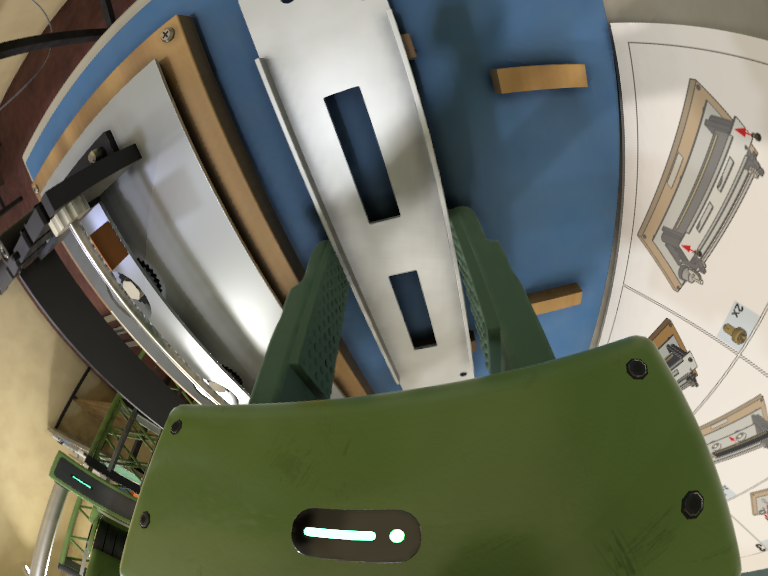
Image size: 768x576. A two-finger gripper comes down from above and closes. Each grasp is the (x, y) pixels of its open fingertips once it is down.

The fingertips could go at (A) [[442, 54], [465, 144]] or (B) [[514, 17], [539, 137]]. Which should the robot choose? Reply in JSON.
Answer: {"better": "B", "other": "misses"}

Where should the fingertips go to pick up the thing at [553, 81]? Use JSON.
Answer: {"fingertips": [[529, 39], [543, 114]]}

